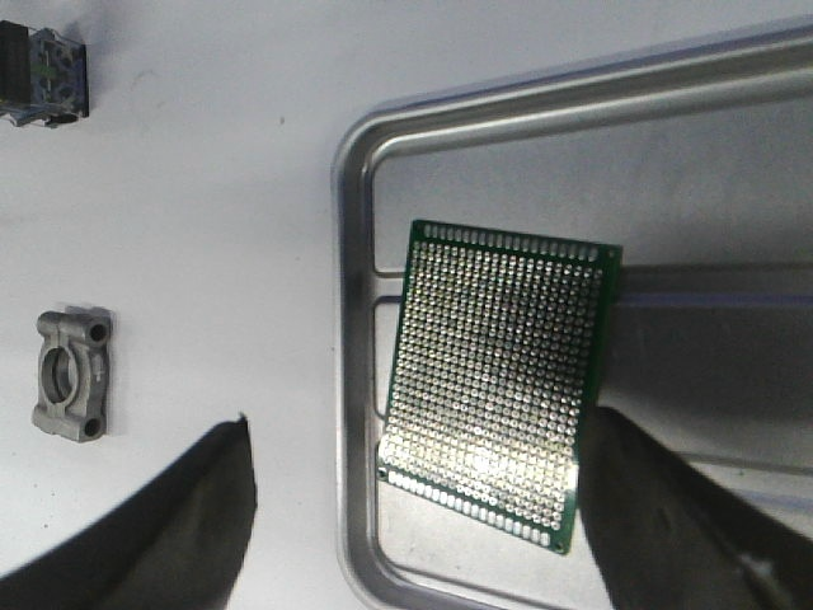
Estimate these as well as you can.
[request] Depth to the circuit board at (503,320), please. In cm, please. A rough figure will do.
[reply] roughly 17 cm
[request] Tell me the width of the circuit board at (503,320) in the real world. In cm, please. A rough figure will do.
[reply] roughly 6 cm
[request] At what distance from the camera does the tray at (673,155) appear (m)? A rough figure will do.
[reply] roughly 0.15 m
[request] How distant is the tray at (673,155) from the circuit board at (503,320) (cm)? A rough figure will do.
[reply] roughly 6 cm
